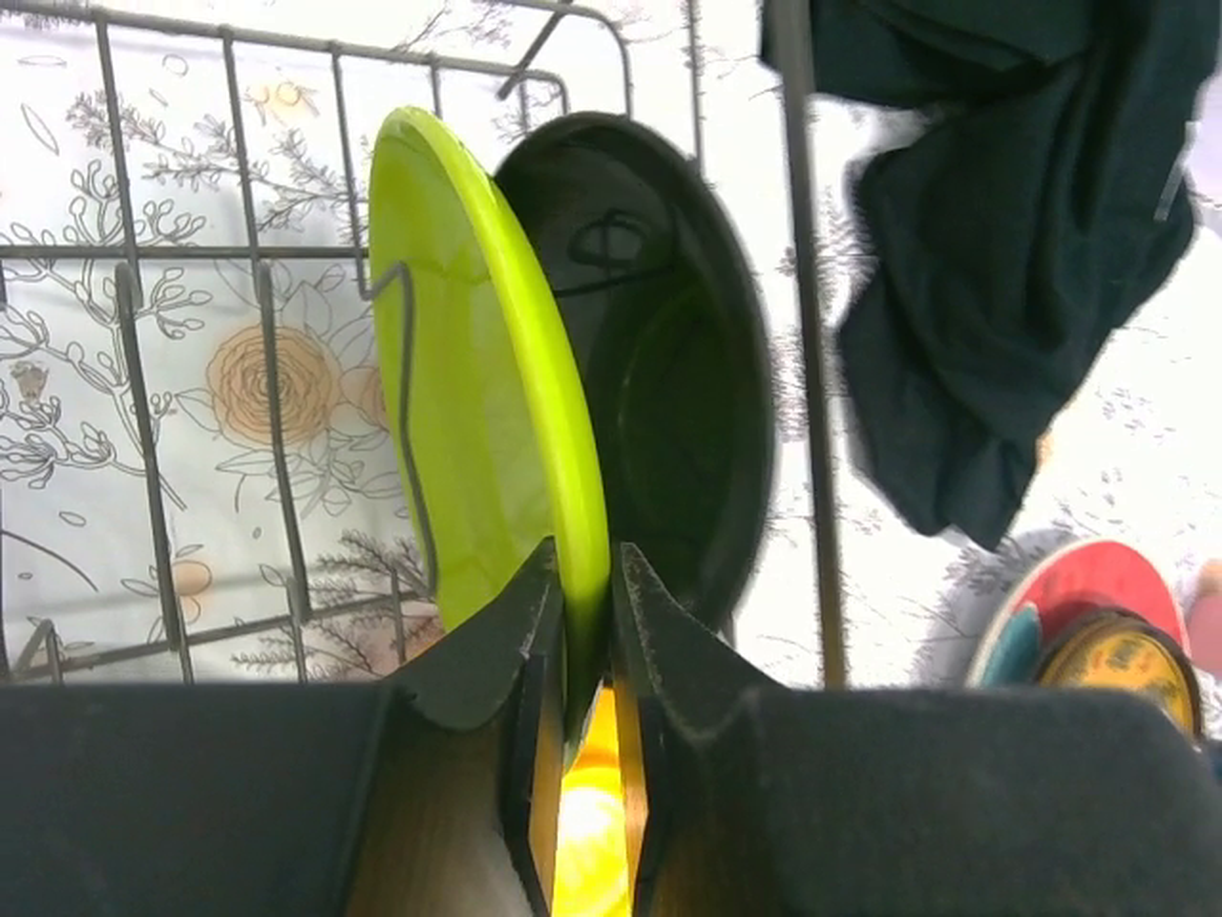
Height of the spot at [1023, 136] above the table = 2.3 in
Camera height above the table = 10.2 in
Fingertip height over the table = 5.0 in
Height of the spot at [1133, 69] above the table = 3.3 in
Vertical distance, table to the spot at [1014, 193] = 2.1 in
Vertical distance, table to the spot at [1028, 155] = 2.3 in
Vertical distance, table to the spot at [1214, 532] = 0.0 in
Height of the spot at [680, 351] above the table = 4.7 in
